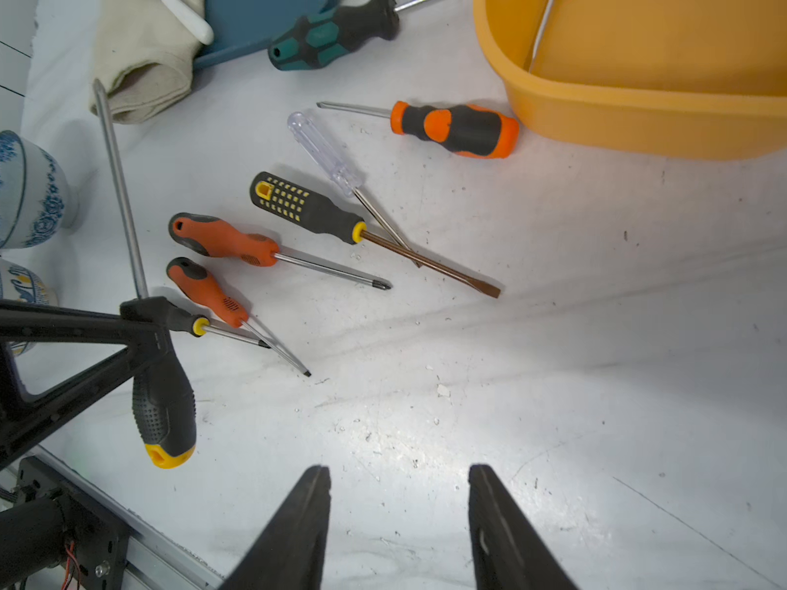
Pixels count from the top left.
The gripper won't move. Which way, right or left in this image, does the yellow storage box at (680, 102) have to travel to get in line with it?
left
Which way must the yellow storage box at (680, 102) move to reach the yellow butt at (164, 403), left or right?
left
Would 30 mm of travel straight ahead put the fingertips short of the yellow butt at (164, 403)? Answer yes or no.
yes
Is the yellow butt at (164, 403) down or up from the yellow storage box at (680, 102), going by the image?
down
